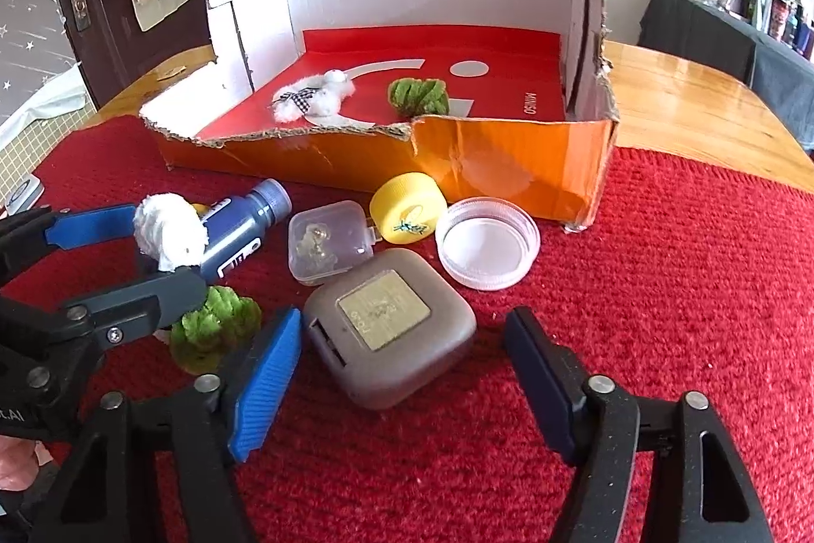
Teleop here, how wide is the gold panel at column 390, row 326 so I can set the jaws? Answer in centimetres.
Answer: About 2.2 centimetres
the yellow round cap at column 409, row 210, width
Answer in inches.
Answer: About 1.1 inches
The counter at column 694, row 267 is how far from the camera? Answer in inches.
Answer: About 4.8 inches
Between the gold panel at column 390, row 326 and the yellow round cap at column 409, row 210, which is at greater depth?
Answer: The yellow round cap
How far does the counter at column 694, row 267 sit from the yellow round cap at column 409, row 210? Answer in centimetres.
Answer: About 13.5 centimetres
